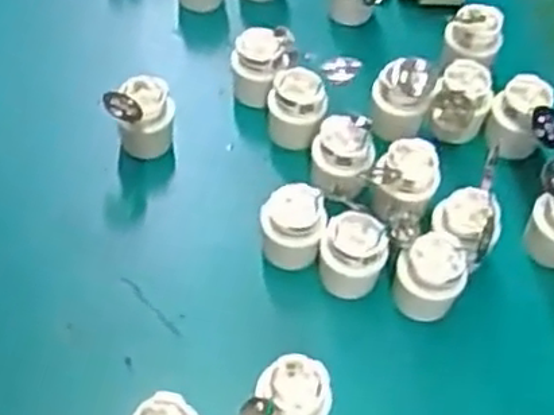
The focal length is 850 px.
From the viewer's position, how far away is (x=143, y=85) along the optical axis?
0.30 meters

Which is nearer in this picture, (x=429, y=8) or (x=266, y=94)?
(x=266, y=94)

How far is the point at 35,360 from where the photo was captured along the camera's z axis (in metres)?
0.28

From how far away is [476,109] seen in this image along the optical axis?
32.0cm

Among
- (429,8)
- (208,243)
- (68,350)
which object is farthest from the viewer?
(429,8)

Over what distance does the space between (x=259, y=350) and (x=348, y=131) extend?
0.269 feet

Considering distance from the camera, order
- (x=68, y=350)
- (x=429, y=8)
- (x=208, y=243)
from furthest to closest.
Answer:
(x=429, y=8), (x=208, y=243), (x=68, y=350)

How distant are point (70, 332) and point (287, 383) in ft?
0.25

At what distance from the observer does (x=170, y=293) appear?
0.941ft

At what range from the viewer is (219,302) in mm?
285

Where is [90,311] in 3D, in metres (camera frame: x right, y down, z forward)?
(-0.062, 0.035, 0.281)

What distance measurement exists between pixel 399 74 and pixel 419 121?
0.02 metres

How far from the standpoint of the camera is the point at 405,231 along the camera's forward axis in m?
0.28

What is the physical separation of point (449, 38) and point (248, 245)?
11.9cm

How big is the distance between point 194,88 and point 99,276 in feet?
0.35

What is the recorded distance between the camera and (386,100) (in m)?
0.31

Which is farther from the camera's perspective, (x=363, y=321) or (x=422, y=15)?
(x=422, y=15)

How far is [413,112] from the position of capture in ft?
1.03

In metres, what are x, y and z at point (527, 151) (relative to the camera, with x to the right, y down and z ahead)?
(0.093, -0.021, 0.325)

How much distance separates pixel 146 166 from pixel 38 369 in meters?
0.09

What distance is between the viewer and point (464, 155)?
0.34m

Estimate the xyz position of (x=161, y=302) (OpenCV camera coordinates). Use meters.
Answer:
(-0.039, 0.032, 0.284)

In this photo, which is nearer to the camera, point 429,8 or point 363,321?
point 363,321
